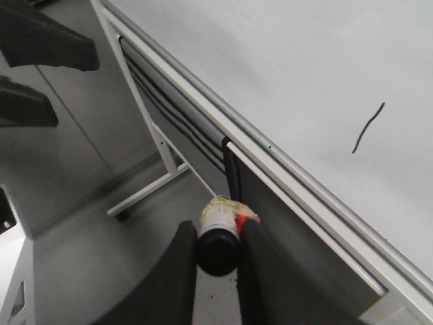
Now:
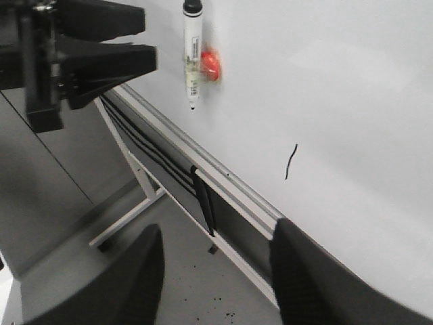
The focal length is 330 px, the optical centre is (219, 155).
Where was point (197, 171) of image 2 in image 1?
[229, 144]
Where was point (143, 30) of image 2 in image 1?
out of view
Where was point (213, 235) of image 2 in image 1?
hidden
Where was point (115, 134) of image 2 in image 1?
[141, 101]
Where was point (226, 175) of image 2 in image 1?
[268, 147]
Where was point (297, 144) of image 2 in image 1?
[384, 103]
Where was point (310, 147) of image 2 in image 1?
[405, 108]
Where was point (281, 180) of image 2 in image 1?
[347, 154]
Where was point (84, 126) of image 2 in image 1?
[110, 91]
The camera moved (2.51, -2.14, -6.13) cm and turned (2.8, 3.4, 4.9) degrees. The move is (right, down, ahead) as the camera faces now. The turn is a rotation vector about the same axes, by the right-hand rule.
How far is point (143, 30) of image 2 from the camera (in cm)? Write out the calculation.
Same point in image 1: out of view, so can't triangulate
Estimated depth ≈ 30.7 cm
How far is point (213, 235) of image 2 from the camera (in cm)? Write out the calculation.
Same point in image 1: hidden, so can't triangulate
Estimated depth ≈ 82.1 cm
